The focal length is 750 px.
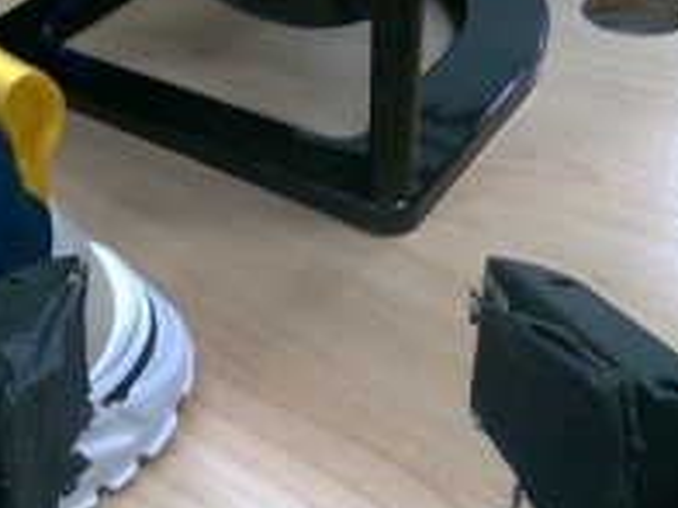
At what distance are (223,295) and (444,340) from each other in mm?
77

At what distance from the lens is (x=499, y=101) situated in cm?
32.2

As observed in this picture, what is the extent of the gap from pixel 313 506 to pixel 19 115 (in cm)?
13.0

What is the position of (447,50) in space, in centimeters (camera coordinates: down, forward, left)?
(-9.2, 35.1, -4.7)

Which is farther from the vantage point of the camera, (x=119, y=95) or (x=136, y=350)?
(x=119, y=95)

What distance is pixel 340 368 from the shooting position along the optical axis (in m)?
0.243

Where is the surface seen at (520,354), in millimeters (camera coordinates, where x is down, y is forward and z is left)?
(12, 93, -21)

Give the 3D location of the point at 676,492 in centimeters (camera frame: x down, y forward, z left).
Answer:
(2.3, 7.7, -3.1)

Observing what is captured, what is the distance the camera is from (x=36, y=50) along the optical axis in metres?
0.368

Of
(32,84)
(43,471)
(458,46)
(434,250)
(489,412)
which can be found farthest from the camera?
(458,46)

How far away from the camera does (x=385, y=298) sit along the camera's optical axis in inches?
10.36

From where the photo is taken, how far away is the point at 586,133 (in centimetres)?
32.5

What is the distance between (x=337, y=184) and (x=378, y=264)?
3.5 cm

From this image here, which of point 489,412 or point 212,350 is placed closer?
point 489,412

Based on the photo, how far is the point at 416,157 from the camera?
0.974 feet

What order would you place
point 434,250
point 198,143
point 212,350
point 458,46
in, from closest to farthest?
1. point 212,350
2. point 434,250
3. point 198,143
4. point 458,46

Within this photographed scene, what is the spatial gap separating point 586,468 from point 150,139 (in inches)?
10.97

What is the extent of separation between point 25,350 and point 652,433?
61 mm

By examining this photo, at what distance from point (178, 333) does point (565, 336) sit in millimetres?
159

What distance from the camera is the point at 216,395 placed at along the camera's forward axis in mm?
235

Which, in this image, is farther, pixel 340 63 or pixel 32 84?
pixel 340 63

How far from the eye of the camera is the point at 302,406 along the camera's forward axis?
0.762ft

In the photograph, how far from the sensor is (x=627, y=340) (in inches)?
3.32
